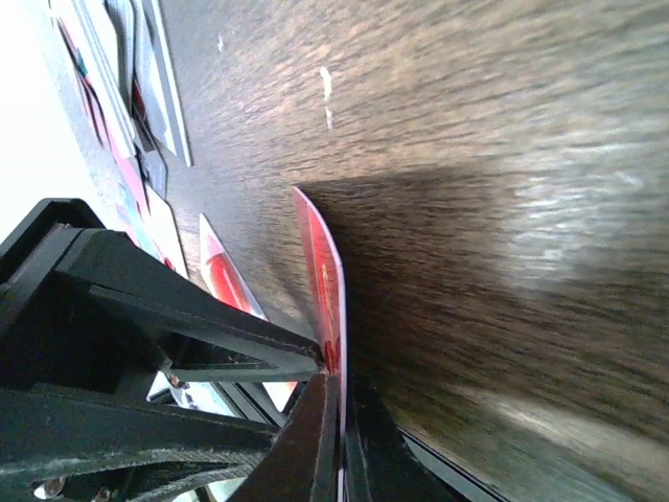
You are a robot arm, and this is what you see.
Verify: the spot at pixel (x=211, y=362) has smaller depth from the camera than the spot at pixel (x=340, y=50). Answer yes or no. No.
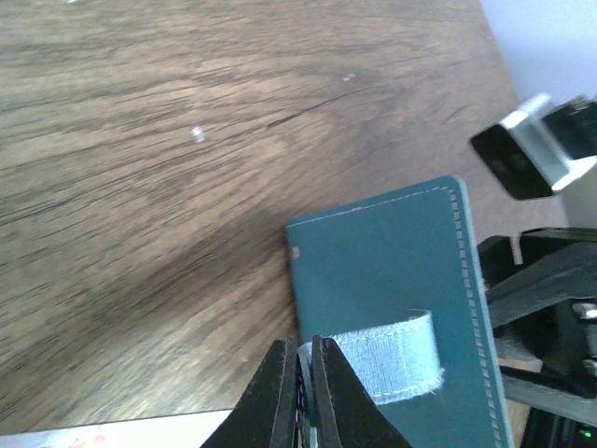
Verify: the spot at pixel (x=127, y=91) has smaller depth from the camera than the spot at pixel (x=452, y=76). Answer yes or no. Yes.
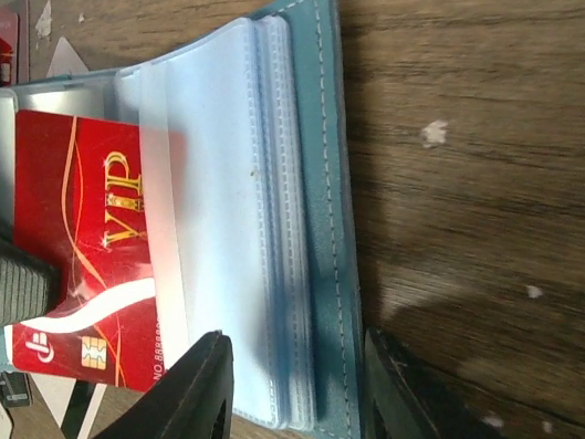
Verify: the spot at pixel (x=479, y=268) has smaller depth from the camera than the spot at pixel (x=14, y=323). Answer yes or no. Yes.
